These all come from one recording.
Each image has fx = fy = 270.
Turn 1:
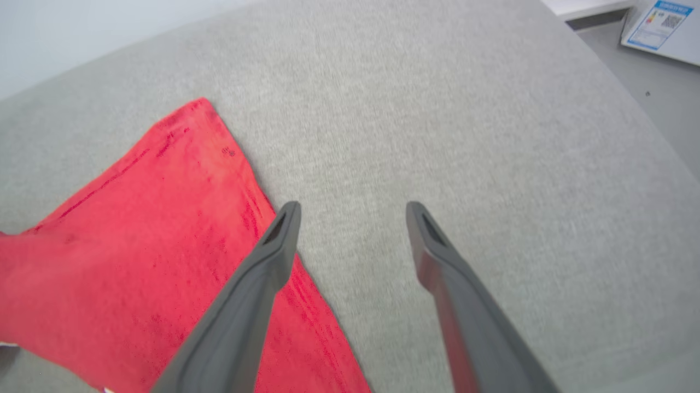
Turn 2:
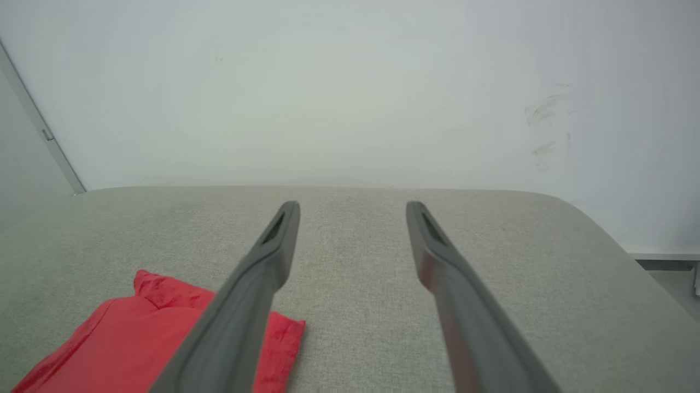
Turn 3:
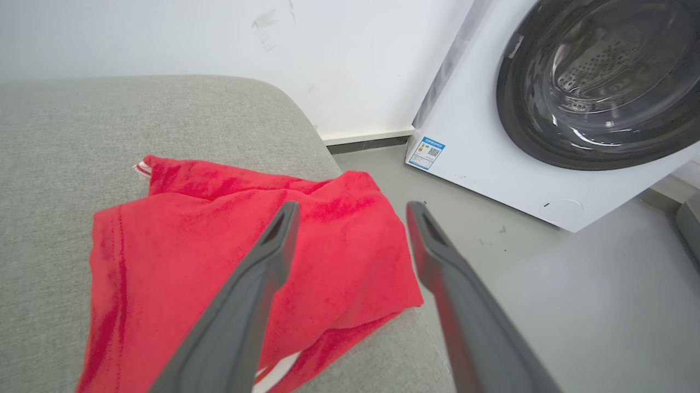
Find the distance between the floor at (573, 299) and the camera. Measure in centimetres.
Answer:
The floor at (573, 299) lies at roughly 82.3 cm from the camera.
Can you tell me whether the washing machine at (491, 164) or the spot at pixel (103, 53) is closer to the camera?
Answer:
Of the washing machine at (491, 164) and the spot at pixel (103, 53), the shallower in depth is the spot at pixel (103, 53).
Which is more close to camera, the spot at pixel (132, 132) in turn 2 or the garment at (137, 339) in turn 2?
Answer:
The spot at pixel (132, 132) in turn 2 and the garment at (137, 339) in turn 2 differ in depth, and the closer of them is the garment at (137, 339) in turn 2.
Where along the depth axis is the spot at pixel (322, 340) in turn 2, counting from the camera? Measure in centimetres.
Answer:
In camera coordinates, the spot at pixel (322, 340) in turn 2 has a depth of 25.2 cm.
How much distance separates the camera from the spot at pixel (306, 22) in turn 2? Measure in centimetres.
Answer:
Seen from the camera, the spot at pixel (306, 22) in turn 2 lies at a depth of 56.8 cm.
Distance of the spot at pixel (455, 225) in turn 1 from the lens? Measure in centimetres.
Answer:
The spot at pixel (455, 225) in turn 1 appears at a camera distance of 18.3 cm.
